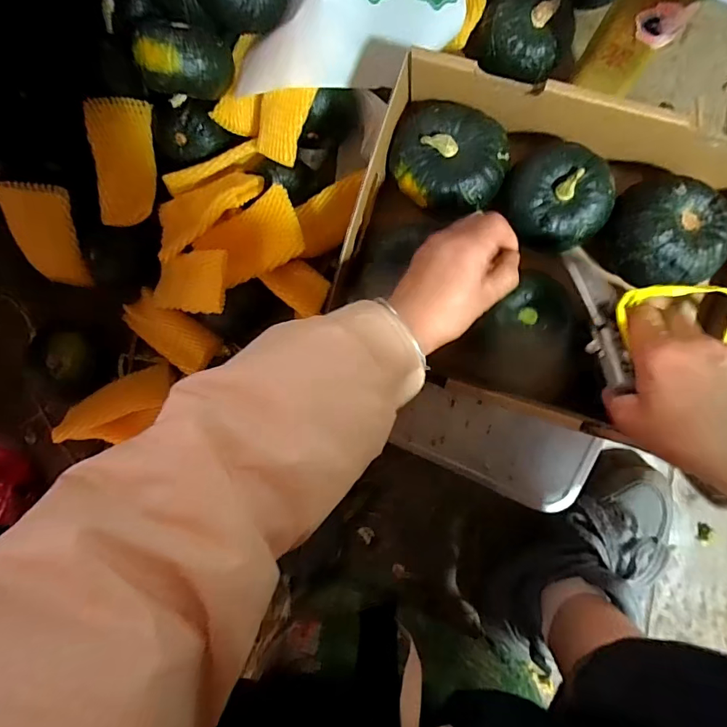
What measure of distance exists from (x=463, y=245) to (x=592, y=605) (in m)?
0.350

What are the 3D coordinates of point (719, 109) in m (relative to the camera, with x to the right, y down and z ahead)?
(0.403, -0.287, 0.493)

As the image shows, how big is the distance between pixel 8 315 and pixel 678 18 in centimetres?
83.4

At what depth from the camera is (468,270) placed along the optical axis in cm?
31.1

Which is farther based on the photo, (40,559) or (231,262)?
(231,262)

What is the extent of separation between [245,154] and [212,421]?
14.92 inches

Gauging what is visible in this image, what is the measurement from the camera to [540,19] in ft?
1.461

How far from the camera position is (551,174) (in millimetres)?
363

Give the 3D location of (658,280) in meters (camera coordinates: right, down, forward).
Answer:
(0.243, -0.069, 0.361)

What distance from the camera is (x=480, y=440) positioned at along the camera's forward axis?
455 mm

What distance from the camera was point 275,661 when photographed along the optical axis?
17.90 inches

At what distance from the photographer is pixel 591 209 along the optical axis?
0.362m

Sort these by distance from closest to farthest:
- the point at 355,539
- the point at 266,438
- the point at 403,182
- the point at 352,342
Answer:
the point at 266,438
the point at 352,342
the point at 403,182
the point at 355,539

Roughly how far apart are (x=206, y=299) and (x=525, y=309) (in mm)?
318

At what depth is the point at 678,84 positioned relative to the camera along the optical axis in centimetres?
49.8

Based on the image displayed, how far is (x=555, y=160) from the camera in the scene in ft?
1.189

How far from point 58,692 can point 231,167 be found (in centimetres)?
49.8

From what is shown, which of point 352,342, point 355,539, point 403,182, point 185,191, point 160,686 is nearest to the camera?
point 160,686

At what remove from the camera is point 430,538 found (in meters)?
0.578

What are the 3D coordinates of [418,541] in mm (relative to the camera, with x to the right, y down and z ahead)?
(71, 231, 579)

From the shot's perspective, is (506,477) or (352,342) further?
(506,477)

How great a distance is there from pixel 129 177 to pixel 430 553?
58.1 cm

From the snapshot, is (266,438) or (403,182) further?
(403,182)
